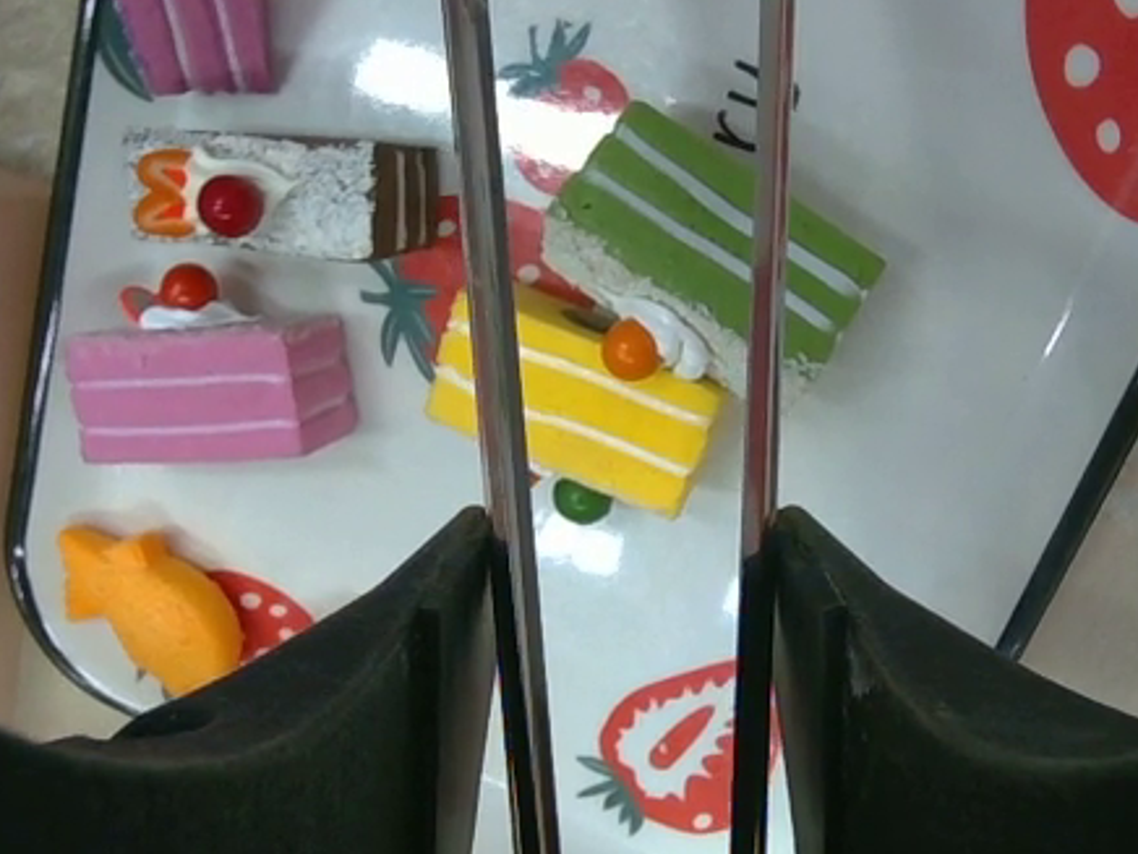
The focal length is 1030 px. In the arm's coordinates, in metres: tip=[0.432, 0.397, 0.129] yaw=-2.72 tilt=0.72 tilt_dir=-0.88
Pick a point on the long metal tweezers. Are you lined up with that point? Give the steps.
Long metal tweezers: pixel (523, 737)
Spot straight below the gripper: (719, 420)
Offset right in the image ≈ -0.006 m
Offset up in the image ≈ -0.017 m
Image right, in the arm's axes = (cos(yaw), sin(yaw)) = (cos(-2.72), sin(-2.72)) = (-0.912, -0.409)
Image up, in the arm's axes = (-sin(yaw), cos(yaw)) = (0.409, -0.912)
Move = offset right * image right + offset up * image up = -0.006 * (-0.912, -0.409) + (-0.017) * (0.409, -0.912) = (-0.001, 0.018) m
Goal = tip + move = (0.432, 0.397) + (-0.001, 0.018) = (0.431, 0.415) m
Length of the move = sqrt((-0.001)^2 + 0.018^2) = 0.018 m
Lined up (within 0.02 m)? 0.018 < 0.02, so yes
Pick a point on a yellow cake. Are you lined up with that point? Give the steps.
Yellow cake: pixel (619, 437)
Spot straight below the gripper: (719, 420)
Offset right in the image ≈ -0.022 m
Offset up in the image ≈ -0.004 m
Image right, in the arm's axes = (cos(yaw), sin(yaw)) = (cos(-2.72), sin(-2.72)) = (-0.912, -0.409)
Image up, in the arm's axes = (-sin(yaw), cos(yaw)) = (0.409, -0.912)
Move = offset right * image right + offset up * image up = -0.022 * (-0.912, -0.409) + (-0.004) * (0.409, -0.912) = (0.018, 0.013) m
Goal = tip + move = (0.432, 0.397) + (0.018, 0.013) = (0.450, 0.410) m
Length of the move = sqrt(0.018^2 + 0.013^2) = 0.022 m
Lined up (within 0.02 m)? 0.022 >= 0.02, so no
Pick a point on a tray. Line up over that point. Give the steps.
Tray: pixel (964, 437)
Spot straight below the gripper: (719, 420)
Offset right in the image ≈ 0.054 m
Offset up in the image ≈ -0.007 m
Image right, in the arm's axes = (cos(yaw), sin(yaw)) = (cos(-2.72), sin(-2.72)) = (-0.912, -0.409)
Image up, in the arm's axes = (-sin(yaw), cos(yaw)) = (0.409, -0.912)
Move = offset right * image right + offset up * image up = 0.054 * (-0.912, -0.409) + (-0.007) * (0.409, -0.912) = (-0.052, -0.016) m
Goal = tip + move = (0.432, 0.397) + (-0.052, -0.016) = (0.380, 0.381) m
Length of the move = sqrt((-0.052)^2 + (-0.016)^2) = 0.054 m
Lined up to begin with (within 0.02 m)? 0.054 >= 0.02, so no
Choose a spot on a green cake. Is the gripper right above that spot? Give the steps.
Green cake: pixel (651, 223)
Spot straight below the gripper: (719, 420)
Offset right in the image ≈ -0.013 m
Offset up in the image ≈ 0.043 m
Image right, in the arm's axes = (cos(yaw), sin(yaw)) = (cos(-2.72), sin(-2.72)) = (-0.912, -0.409)
Image up, in the arm's axes = (-sin(yaw), cos(yaw)) = (0.409, -0.912)
Move = offset right * image right + offset up * image up = -0.013 * (-0.912, -0.409) + 0.043 * (0.409, -0.912) = (0.029, -0.034) m
Goal = tip + move = (0.432, 0.397) + (0.029, -0.034) = (0.461, 0.363) m
Length of the move = sqrt(0.029^2 + (-0.034)^2) = 0.045 m
Lined up (within 0.02 m)? 0.045 >= 0.02, so no
